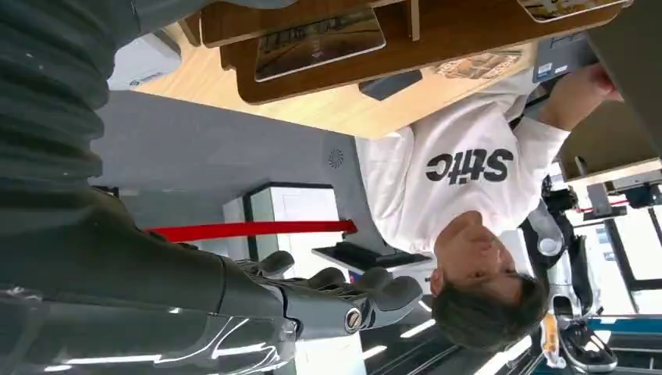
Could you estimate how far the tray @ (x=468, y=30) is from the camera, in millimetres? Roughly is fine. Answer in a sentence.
From the look of it, the tray @ (x=468, y=30) is 172 millimetres from the camera.
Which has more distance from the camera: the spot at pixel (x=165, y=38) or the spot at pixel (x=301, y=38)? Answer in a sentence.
Of the spot at pixel (x=301, y=38) and the spot at pixel (x=165, y=38), the one with the larger depth is the spot at pixel (x=165, y=38).
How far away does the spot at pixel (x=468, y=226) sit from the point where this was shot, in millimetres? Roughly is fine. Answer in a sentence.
From the lens, the spot at pixel (x=468, y=226) is about 744 millimetres away.
